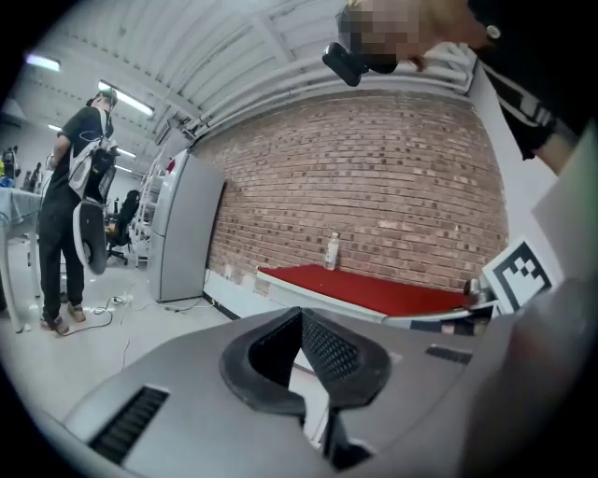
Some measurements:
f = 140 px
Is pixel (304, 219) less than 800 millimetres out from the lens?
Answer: no
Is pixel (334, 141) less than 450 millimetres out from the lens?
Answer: no
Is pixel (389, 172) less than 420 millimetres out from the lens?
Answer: no
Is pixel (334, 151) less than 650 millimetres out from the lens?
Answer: no
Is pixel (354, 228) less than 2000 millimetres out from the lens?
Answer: yes
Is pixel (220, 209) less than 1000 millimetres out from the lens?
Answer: no
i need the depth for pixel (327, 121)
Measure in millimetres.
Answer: 1085
